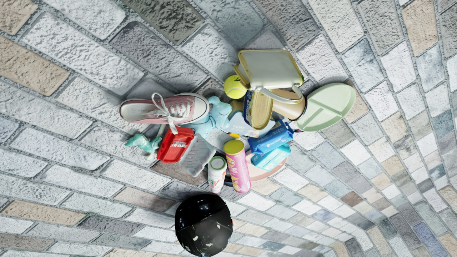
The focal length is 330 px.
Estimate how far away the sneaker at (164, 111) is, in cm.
85.9
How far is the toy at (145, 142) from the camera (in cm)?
97.3
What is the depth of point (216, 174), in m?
1.191
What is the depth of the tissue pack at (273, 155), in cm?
118.8
